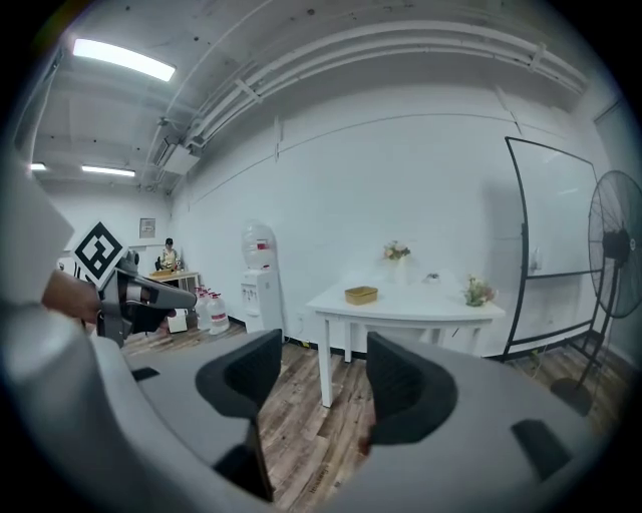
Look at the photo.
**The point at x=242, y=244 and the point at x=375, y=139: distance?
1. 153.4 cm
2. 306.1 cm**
1

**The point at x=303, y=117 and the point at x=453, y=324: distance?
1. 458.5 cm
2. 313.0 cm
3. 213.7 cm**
3

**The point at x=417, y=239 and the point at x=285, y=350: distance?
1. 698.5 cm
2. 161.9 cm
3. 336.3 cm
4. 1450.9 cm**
2

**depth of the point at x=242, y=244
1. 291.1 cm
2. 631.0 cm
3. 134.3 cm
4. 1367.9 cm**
3

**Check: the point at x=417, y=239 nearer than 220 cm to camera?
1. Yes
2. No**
1

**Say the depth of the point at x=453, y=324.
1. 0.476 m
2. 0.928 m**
1

